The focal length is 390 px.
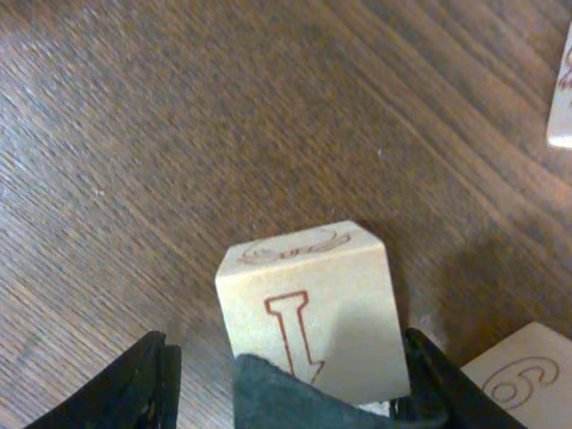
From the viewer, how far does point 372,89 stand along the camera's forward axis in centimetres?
9.7

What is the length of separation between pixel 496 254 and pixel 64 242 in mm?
112

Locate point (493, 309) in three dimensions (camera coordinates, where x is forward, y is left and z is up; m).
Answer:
(0.105, -0.054, -0.025)

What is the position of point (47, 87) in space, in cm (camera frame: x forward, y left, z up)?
(9.3, 6.0, 3.2)

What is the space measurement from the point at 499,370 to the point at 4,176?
5.30 inches

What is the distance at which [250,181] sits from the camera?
9.8 centimetres

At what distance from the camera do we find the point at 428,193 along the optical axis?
101 mm

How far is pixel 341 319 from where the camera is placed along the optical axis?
0.073 metres

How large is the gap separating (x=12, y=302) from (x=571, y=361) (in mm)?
138

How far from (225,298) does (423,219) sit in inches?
2.23

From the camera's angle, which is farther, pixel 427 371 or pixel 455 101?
pixel 455 101

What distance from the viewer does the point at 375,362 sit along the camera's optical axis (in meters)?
0.074

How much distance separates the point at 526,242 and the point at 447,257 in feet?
0.067

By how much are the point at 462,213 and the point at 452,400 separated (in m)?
0.052

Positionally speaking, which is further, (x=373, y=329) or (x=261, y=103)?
(x=261, y=103)

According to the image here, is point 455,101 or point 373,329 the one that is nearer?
point 373,329

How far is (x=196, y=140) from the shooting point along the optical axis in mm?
96

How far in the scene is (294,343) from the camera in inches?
2.88

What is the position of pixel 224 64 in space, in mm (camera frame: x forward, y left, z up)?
(94, 15, 37)

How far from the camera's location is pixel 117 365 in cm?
7.0

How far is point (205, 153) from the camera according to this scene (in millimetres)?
97
